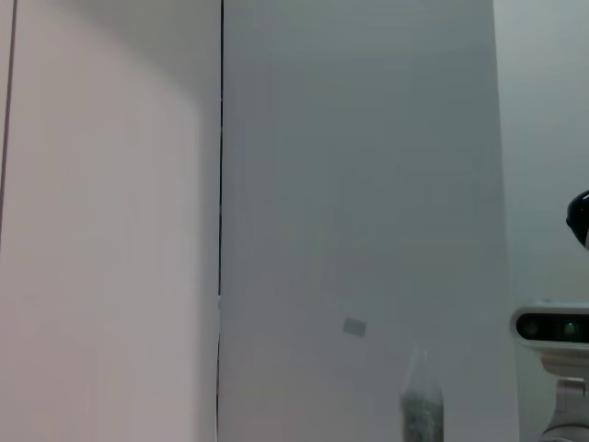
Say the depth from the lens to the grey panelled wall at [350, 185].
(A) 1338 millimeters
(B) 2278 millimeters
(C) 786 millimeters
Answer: C
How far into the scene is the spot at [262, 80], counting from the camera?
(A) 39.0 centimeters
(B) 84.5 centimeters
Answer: B
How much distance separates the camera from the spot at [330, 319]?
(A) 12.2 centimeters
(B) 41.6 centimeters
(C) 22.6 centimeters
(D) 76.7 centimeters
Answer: D
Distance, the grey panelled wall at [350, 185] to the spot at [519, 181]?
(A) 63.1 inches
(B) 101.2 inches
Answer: A
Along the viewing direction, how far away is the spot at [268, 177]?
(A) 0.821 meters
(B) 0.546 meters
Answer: A
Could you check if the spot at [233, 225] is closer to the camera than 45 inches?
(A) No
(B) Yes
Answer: B
